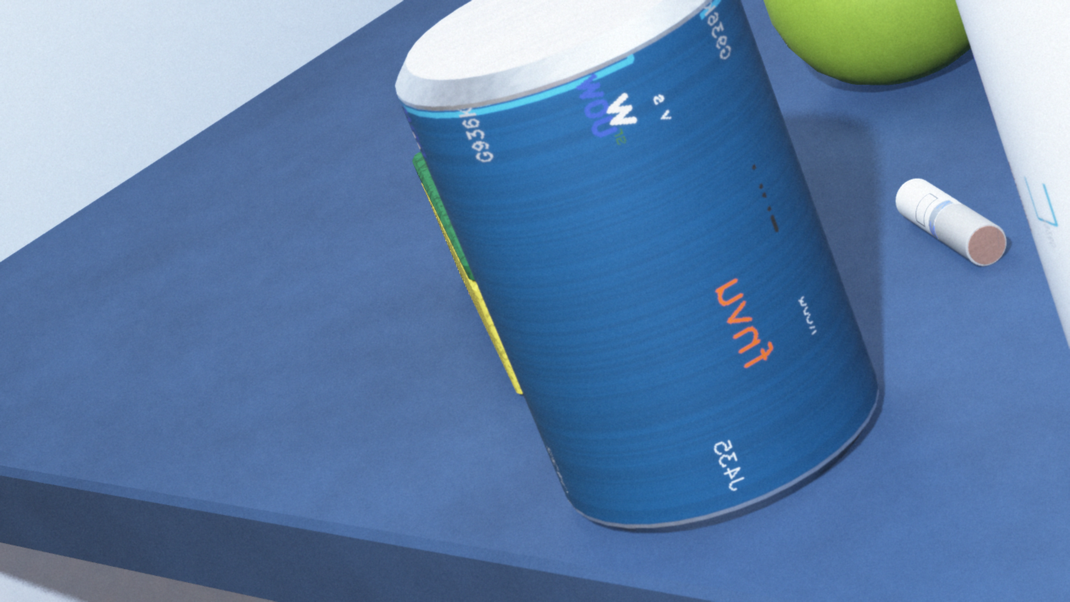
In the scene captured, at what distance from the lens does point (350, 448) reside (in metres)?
0.654

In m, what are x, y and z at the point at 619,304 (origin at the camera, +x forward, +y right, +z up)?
(0.524, 0.017, -0.001)

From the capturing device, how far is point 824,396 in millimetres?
543

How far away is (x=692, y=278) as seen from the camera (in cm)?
52.2

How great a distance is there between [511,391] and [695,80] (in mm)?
156

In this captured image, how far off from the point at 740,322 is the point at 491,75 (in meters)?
0.073

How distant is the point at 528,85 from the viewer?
0.506m

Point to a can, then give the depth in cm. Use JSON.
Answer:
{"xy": [643, 250], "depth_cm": 51.9}

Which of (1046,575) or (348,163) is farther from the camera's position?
(348,163)

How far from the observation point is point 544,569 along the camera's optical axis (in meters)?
0.562

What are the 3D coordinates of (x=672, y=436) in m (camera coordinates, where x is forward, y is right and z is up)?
(0.535, 0.029, -0.028)

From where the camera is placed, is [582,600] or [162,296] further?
[162,296]

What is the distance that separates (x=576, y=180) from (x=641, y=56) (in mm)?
28

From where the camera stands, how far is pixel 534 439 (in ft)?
2.030

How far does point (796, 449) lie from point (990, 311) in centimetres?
7.6

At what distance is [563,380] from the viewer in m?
0.539

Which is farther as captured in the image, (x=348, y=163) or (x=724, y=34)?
(x=348, y=163)

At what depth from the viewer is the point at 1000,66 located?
1.502ft
